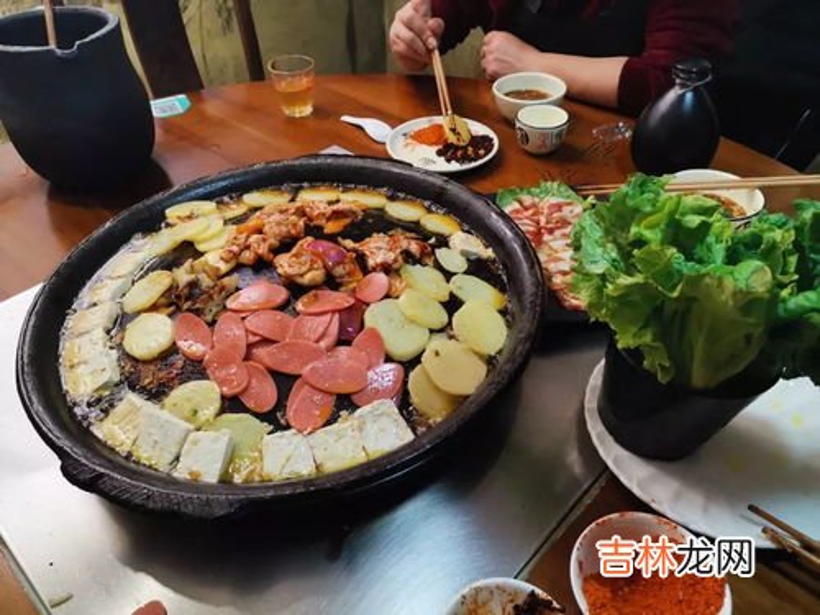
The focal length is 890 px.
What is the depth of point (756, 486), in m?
0.71
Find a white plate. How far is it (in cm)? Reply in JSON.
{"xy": [428, 153], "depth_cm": 108.0}
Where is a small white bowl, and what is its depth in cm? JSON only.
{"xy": [735, 195], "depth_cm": 94.7}
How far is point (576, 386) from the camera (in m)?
0.82
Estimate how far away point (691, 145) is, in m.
0.96
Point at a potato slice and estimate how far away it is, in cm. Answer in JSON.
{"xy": [243, 445], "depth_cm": 74.6}
